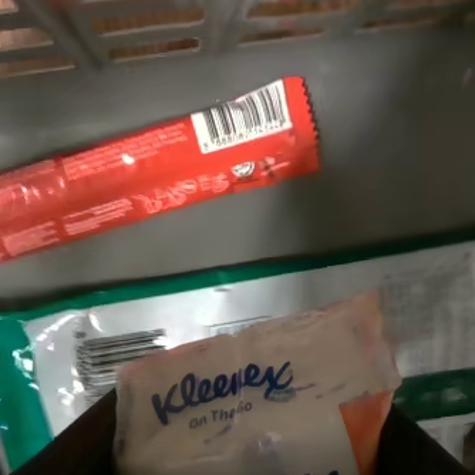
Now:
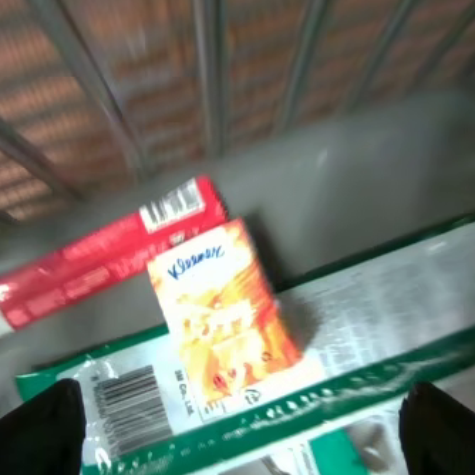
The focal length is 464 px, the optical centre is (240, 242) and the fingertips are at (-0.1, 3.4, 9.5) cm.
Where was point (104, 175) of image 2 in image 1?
[152, 36]
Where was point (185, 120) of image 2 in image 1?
out of view
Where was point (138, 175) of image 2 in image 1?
[204, 47]
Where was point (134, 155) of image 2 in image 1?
[216, 9]
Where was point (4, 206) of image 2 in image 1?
out of view
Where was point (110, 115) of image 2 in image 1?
out of view
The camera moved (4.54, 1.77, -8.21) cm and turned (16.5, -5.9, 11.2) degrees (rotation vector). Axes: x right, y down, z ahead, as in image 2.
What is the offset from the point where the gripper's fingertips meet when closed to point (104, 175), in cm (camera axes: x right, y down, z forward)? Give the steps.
Match in image 1: (152, 36)
Lens distortion: small
Corrected for the turn = (152, 36) rotated by (-16.5, 5.9, -11.2) degrees = (183, 197)
Parallax in x = 183 - 104 = 79 px
Pixels from centre = 183 - 240 = -57 px
Depth = (focal length * move right - pixels from centre * move ahead) / parallax = (464 * 4.54 - (-57) * (-8.21)) / 79 = (2106.56 - 467.97) / 79 = 1638.59 / 79 = 20.7 cm
Right of the camera = (x - centre x) * depth / focal length = (104 - 240) * 20.7 / 464 = -6.1 cm
Down from the camera = (y - centre y) * depth / focal length = (175 - 242) * 20.7 / 464 = -3.0 cm
From the fingertips = (right, down, depth) - fingertips = (-6.1, -3.0, 20.7) - (-0.1, 3.4, 9.5) = (-6.0, -6.4, 11.2) cm
Would the fingertips close on that exact spot? no
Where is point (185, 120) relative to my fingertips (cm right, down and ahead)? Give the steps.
Match in image 1: out of view, so can't triangulate
Depth by eye ≈ 18.5 cm
Right of the camera = (x - centre x) * depth / focal length = (185 - 240) * 18.5 / 464 = -2.2 cm
Down from the camera = (y - centre y) * depth / focal length = (120 - 242) * 18.5 / 464 = -4.9 cm
From the fingertips = (right, down, depth) - fingertips = (-2.2, -4.9, 18.5) - (-0.1, 3.4, 9.5) = (-2.1, -8.3, 9.0) cm
Would the fingertips close on that exact spot? no
